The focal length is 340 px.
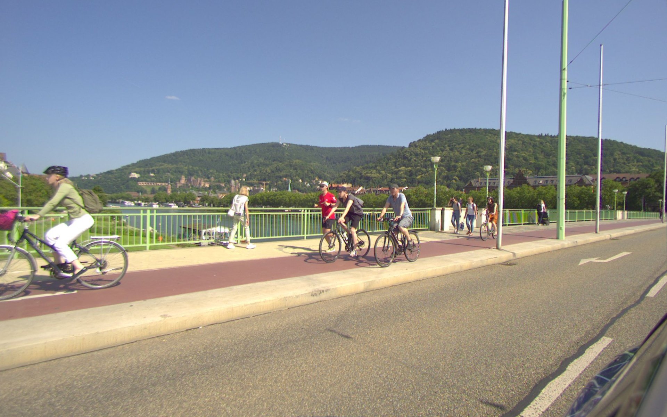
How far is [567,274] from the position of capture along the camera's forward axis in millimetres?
7884

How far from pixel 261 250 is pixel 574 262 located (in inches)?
337

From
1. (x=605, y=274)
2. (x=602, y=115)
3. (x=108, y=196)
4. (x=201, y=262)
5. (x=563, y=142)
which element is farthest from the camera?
(x=602, y=115)

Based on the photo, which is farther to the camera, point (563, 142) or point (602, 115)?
point (602, 115)

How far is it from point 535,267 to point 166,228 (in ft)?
31.2

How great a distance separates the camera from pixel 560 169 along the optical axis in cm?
1488

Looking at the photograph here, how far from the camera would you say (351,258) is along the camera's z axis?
8.33m

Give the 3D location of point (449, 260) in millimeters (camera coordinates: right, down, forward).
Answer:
(2955, 1310, 8468)

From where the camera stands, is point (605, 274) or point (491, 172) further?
point (491, 172)

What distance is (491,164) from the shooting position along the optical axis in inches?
783

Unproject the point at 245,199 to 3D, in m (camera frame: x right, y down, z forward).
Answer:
(-2.28, -0.14, 9.40)

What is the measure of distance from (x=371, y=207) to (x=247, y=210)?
5963mm

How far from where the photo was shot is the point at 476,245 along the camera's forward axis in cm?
1126

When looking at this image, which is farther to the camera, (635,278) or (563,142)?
(563,142)

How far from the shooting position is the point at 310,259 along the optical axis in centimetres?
799

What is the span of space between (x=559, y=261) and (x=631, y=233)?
15.8m

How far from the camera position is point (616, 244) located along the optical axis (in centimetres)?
1467

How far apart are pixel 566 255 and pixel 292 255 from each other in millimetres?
8872

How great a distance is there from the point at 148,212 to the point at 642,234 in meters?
25.2

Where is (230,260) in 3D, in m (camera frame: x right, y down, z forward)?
(-2.18, 1.18, 7.61)

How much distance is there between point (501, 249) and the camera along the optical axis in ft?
35.2

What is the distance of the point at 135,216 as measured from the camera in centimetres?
846

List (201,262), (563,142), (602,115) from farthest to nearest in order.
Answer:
(602,115) > (563,142) > (201,262)
